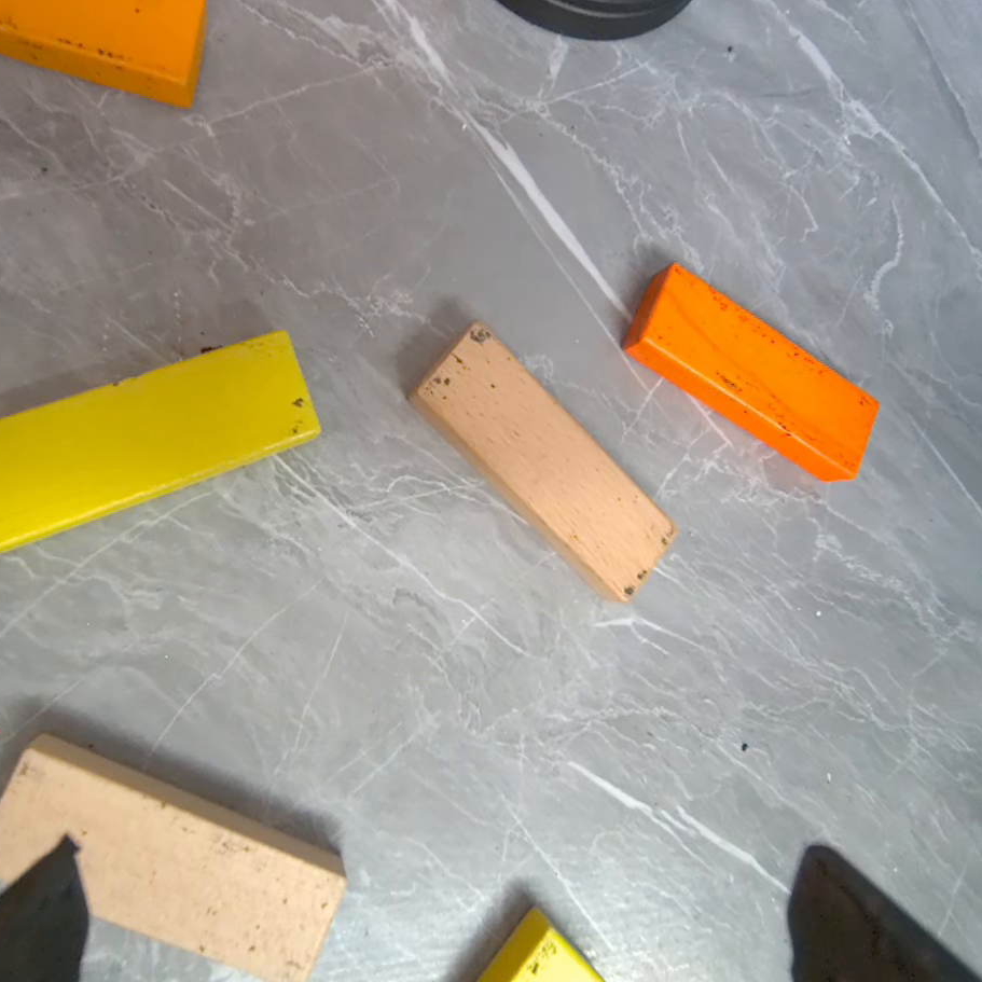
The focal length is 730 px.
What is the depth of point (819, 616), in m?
0.254
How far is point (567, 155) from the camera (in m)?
0.245
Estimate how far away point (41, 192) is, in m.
0.203
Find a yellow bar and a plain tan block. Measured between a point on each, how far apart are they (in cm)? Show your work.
Yellow bar: pixel (111, 447), depth: about 18.9 cm
Plain tan block: pixel (211, 883), depth: about 18.6 cm
Offset in the image plane: about 10.8 cm
Depth offset = 18.9 - 18.6 = 0.3 cm
Straight-line distance = sqrt(offset in the image plane^2 + depth offset^2) = sqrt(10.8^2 + 0.3^2) = 10.8 cm
